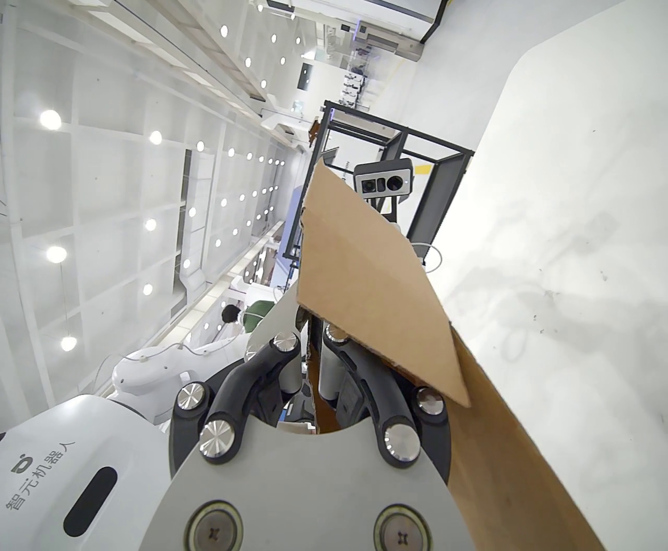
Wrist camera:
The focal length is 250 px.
The camera sees pixel (217, 136) at a depth of 4.63 m.
The distance separating the counter at (563, 208) and pixel (551, 284) is roughly 0.10 m.
When pixel (359, 59) and pixel (44, 138) are compared by camera distance, the farther is pixel (359, 59).
In this image, the depth of the counter at (563, 208) is roughly 0.30 m.
